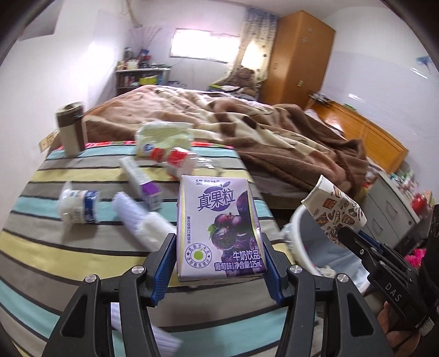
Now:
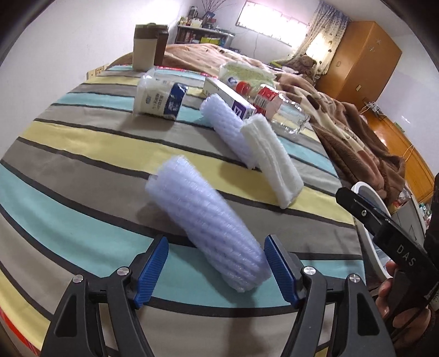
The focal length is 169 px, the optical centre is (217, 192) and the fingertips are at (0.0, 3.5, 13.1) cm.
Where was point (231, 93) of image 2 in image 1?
[138, 177]
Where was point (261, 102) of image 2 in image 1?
[171, 169]
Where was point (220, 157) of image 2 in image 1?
[135, 253]
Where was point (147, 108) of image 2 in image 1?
[73, 221]
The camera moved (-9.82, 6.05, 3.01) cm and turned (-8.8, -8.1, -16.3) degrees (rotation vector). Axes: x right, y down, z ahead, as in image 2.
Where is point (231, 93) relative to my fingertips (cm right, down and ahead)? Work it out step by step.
In image 1: (138, 177)
Lens distortion: too large to triangulate
Depth ~ 23.5 cm
Right of the camera ~ 2.1 cm
Down from the camera ~ -15.7 cm
From the fingertips = (right, down, depth) - fingertips = (2.1, -15.7, 23.5) - (0.0, 3.5, 13.1) = (2.1, -19.2, 10.4) cm
Would the fingertips close on that exact spot? no
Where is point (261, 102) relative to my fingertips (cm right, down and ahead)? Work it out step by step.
In image 1: (171, 169)
Lens distortion: too large to triangulate
Depth ~ 26.5 cm
Right of the camera ~ 7.7 cm
Down from the camera ~ -16.2 cm
From the fingertips = (right, down, depth) - fingertips = (7.7, -16.2, 26.5) - (0.0, 3.5, 13.1) = (7.7, -19.7, 13.4) cm
Would the fingertips close on that exact spot? no
